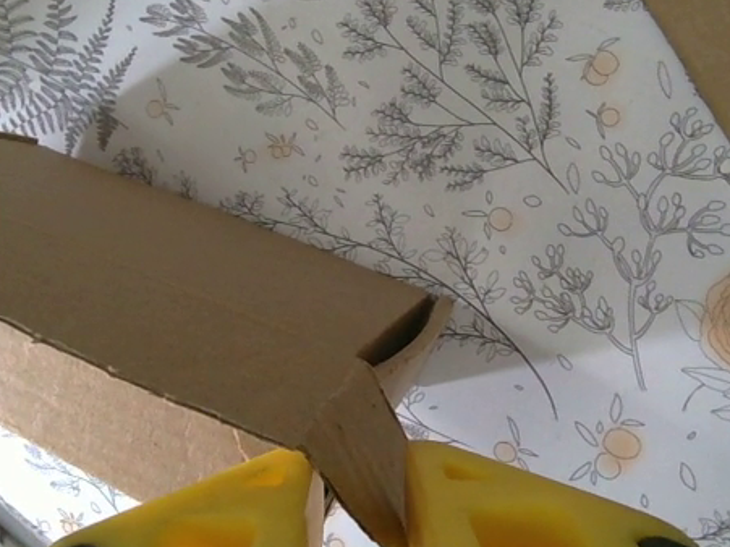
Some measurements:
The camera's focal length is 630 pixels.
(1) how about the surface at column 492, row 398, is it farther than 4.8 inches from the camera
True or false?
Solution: True.
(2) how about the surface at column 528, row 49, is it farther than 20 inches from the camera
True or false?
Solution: False.
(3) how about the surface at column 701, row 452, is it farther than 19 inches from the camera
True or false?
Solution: False.
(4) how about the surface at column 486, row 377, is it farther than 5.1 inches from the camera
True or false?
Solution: True.
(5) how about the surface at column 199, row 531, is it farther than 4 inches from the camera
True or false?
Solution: False.
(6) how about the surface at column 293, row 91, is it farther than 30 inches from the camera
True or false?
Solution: False.
